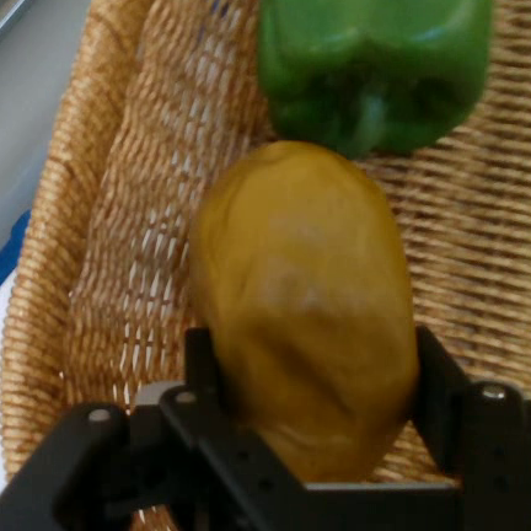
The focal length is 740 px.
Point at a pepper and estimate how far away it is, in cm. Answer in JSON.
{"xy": [375, 30], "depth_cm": 19.4}
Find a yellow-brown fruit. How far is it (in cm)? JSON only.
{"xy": [301, 294], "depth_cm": 15.8}
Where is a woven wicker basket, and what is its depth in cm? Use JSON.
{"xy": [162, 106], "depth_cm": 24.4}
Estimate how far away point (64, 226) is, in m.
0.20
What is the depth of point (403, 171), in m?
0.25
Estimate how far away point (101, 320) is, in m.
0.23
